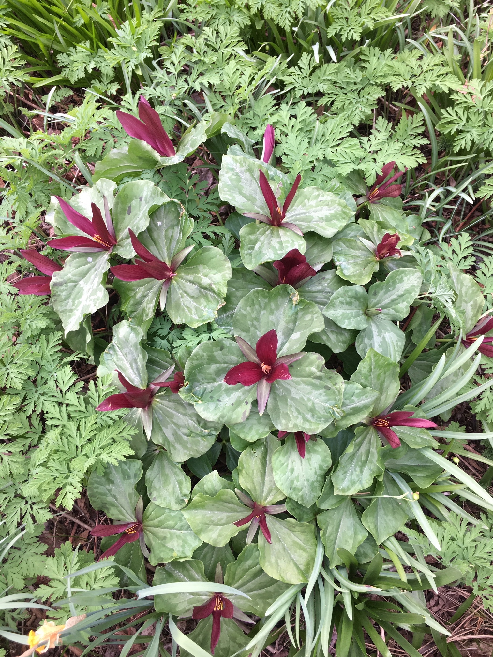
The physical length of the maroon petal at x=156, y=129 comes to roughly 7.4 cm.
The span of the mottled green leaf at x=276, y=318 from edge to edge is 9.7 cm.
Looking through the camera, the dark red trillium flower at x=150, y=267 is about 48.6 cm away.
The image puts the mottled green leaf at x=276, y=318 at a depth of 49.9 cm.
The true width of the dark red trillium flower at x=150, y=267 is 6.9 cm.
